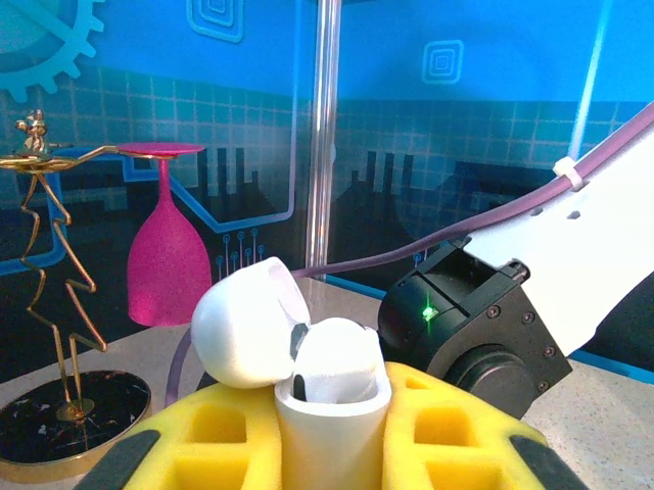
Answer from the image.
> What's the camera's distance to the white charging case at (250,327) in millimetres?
About 64 millimeters.
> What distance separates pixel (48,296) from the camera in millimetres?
About 533 millimeters.
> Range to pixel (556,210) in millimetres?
About 184 millimeters.
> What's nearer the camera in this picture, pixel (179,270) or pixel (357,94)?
Pixel (179,270).
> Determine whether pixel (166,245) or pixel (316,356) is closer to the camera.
Pixel (316,356).
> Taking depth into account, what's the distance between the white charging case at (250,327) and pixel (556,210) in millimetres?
About 172 millimeters.
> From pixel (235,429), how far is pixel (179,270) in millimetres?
About 334 millimeters.
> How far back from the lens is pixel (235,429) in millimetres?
About 68 millimeters.
